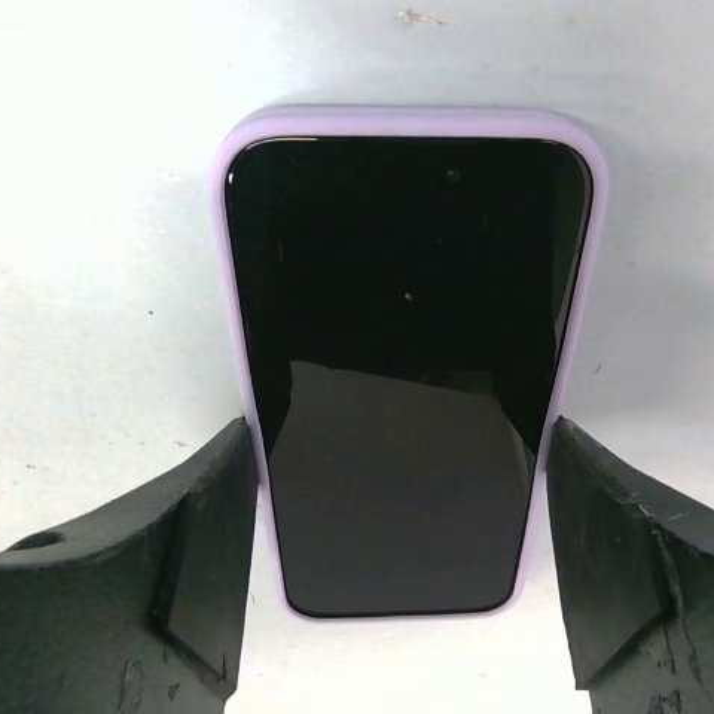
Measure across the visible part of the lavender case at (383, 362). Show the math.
Actual span ≈ 7.3 cm
Opposite edges: (237, 362), (570, 362)
Span in the image = 570 − 237 = 333 px
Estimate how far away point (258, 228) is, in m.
0.108
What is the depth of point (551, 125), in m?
0.104
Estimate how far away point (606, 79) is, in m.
0.111
